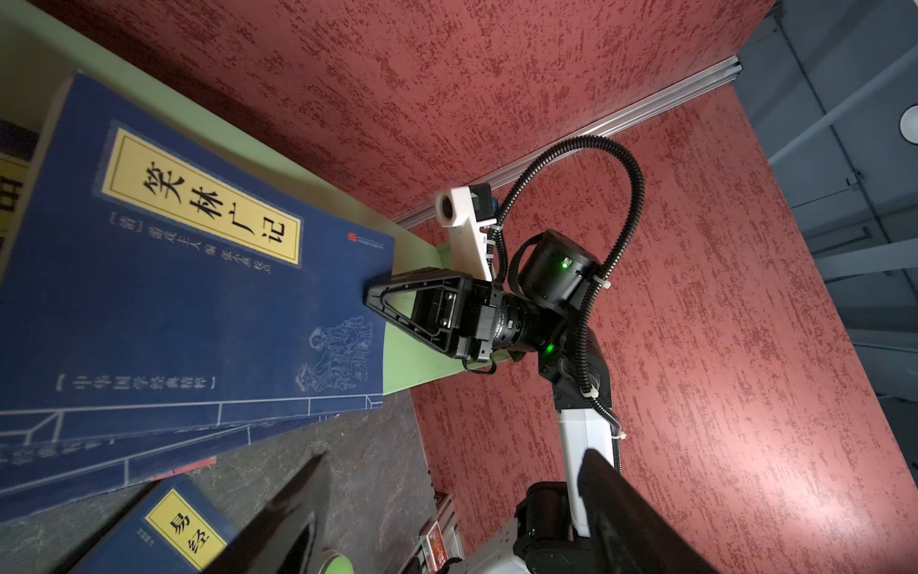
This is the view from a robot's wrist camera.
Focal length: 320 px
**Which half of the picture (left or right) would you mask so that the blue book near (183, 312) disappears?**
Left.

**Quick one, camera's view: which side of the blue book is farther from the gripper, left or right?**
Left.

